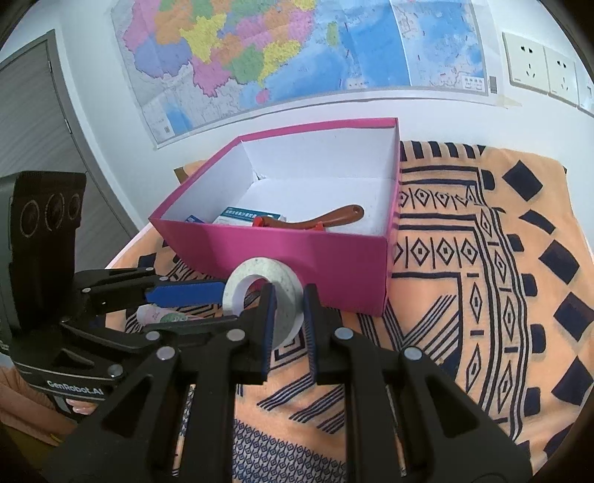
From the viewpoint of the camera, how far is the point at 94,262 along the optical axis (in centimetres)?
100.7

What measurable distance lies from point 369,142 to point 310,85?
0.146m

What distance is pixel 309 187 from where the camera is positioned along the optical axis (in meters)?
0.383

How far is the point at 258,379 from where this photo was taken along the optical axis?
0.064 m

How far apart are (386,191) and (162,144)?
0.691 m

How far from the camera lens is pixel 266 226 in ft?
0.952

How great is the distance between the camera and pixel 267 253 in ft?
0.619

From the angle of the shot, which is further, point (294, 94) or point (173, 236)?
point (294, 94)

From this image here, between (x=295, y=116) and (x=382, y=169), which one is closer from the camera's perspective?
(x=382, y=169)

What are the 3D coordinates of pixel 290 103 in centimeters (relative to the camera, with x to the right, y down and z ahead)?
(0.4, -23.9, 37.5)

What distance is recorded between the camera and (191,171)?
58.5 centimetres

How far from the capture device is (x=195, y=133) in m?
0.541

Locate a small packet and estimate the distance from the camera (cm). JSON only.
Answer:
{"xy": [160, 316], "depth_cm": 22.9}

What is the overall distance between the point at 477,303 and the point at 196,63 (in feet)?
2.088

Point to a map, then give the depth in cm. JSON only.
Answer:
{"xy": [297, 48], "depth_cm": 29.1}

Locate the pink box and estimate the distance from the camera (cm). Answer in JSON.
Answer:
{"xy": [297, 256], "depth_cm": 17.4}

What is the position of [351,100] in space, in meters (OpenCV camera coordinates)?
(0.103, -0.219, 0.320)

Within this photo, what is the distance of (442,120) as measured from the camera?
263 mm

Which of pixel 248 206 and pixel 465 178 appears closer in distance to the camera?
pixel 465 178

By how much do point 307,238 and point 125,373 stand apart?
0.430ft
